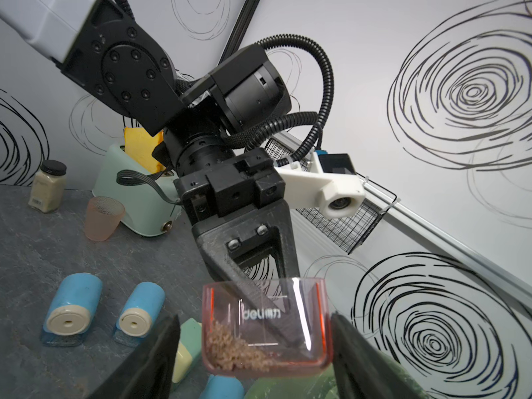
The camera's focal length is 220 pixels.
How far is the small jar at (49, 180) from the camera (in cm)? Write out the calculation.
Actual size ≈ 11.3 cm
Edge pixels: (41, 211), (55, 160)
Apparent size = √((55 − 41)² + (211 − 160)²) = 53 px
Depth = focal length × actual size ÷ apparent size = 220 × 11.3 ÷ 53 = 46.9 cm
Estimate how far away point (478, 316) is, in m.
0.434
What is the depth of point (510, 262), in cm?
41.1
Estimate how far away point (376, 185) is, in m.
0.518
